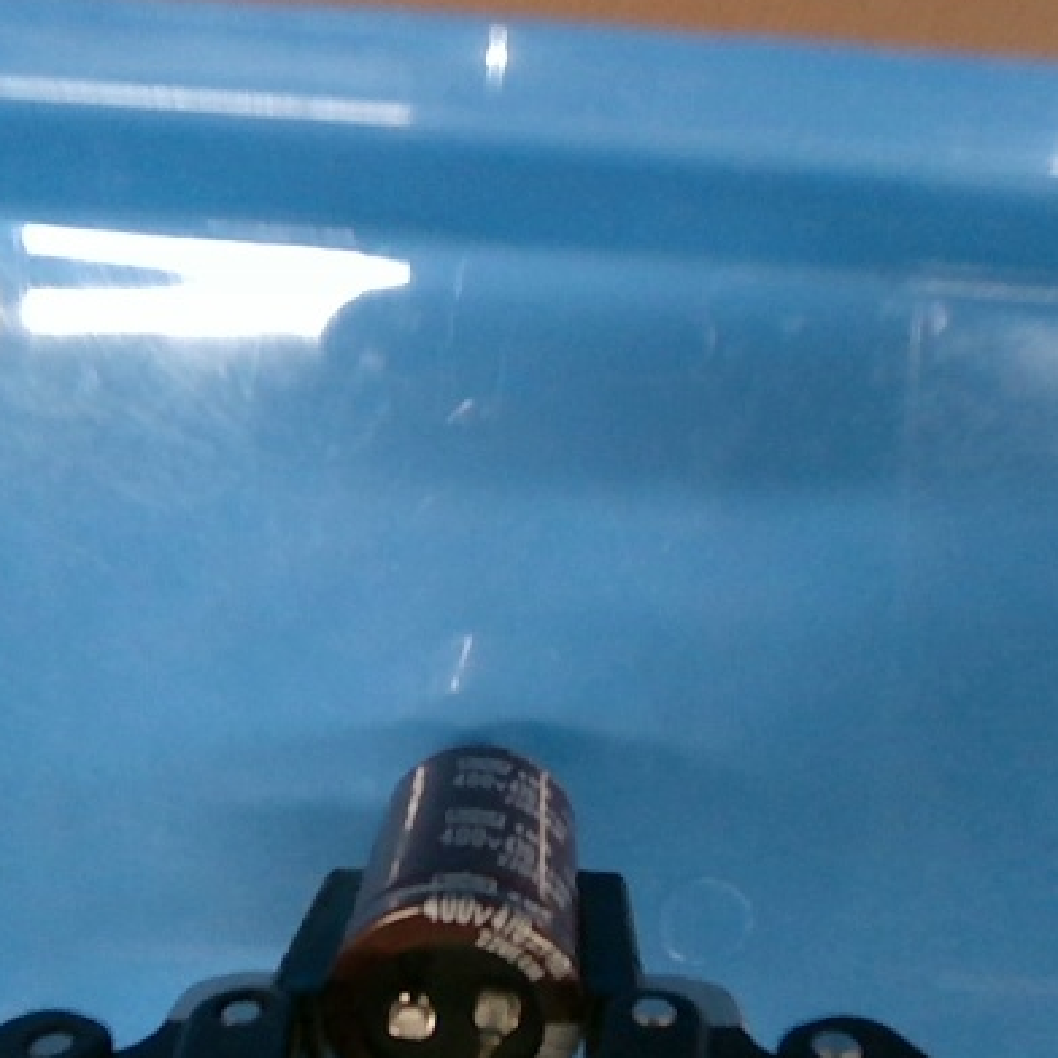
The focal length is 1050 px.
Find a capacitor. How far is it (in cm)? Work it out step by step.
Pixel: (465, 932)
Edges: (356, 894), (582, 977)
Size in pixels = √((582 - 356)² + (977 - 894)²) = 241 px
Real size ≈ 2.9 cm
Depth = focal length × real size / size in pixels = 1050 × 2.9 / 241 = 12.6 cm
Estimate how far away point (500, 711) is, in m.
0.17
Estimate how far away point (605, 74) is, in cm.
13.3
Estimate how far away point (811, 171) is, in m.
0.14
